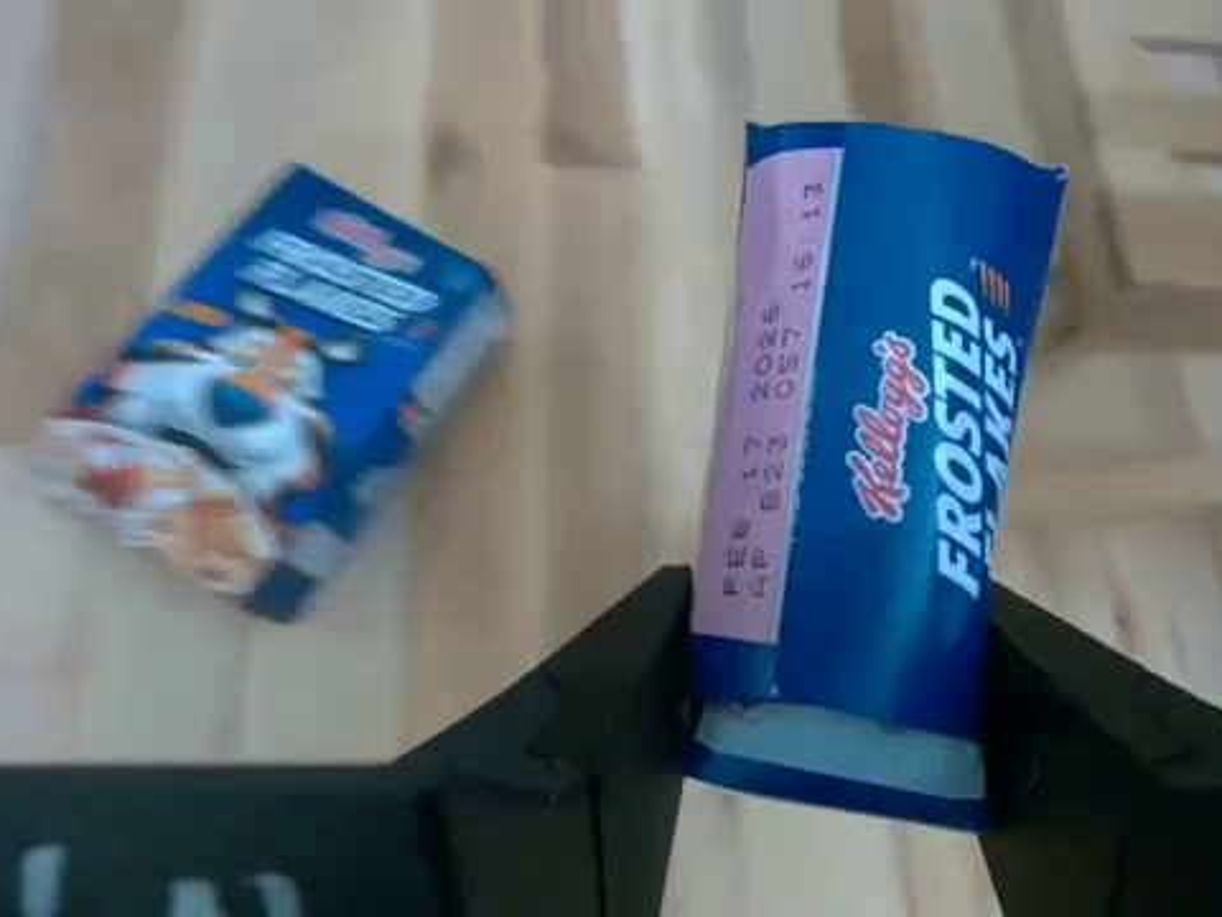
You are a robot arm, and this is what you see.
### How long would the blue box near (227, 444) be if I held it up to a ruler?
around 117 mm

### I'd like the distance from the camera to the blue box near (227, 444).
around 223 mm

